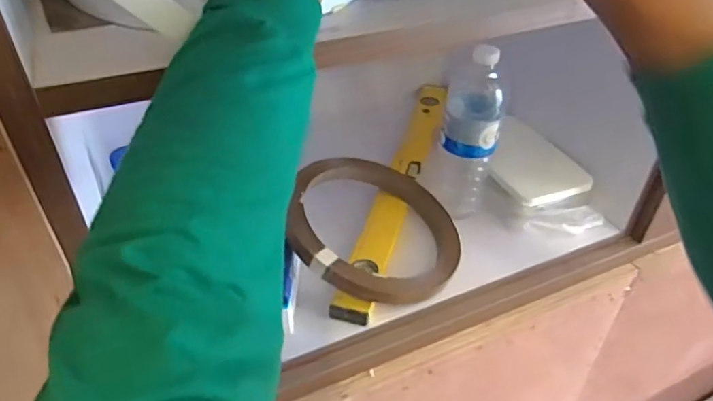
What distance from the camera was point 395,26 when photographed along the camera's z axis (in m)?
0.99

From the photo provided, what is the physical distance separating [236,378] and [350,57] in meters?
0.82

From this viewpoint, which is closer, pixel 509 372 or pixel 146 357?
pixel 146 357

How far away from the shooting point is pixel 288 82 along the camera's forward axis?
0.32m

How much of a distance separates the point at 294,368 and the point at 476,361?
259 mm

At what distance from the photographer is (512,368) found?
0.78 metres

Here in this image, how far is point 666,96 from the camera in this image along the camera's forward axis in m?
0.23

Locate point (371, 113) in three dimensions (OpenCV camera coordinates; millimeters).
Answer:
(29, -172, 1030)

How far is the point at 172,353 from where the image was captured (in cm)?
21.9

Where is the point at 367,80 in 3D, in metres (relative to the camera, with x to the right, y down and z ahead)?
(0.022, -0.231, 1.006)

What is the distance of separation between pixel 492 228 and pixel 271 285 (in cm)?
48.2

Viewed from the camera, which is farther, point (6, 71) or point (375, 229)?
point (375, 229)

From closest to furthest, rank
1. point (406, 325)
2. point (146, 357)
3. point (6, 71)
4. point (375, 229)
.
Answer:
point (146, 357), point (6, 71), point (406, 325), point (375, 229)

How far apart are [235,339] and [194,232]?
0.188 ft

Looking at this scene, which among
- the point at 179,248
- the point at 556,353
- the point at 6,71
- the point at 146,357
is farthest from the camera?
the point at 556,353

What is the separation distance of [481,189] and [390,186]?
0.13m

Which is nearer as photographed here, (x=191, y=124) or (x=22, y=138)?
(x=191, y=124)

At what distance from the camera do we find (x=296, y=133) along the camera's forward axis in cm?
33.7

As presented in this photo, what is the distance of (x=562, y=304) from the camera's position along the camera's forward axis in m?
0.74

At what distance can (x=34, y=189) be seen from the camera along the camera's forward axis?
0.34m

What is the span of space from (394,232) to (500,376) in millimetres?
270

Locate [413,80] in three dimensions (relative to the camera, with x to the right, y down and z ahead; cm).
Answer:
(11.4, -23.7, 103.4)

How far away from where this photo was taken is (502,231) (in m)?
0.74
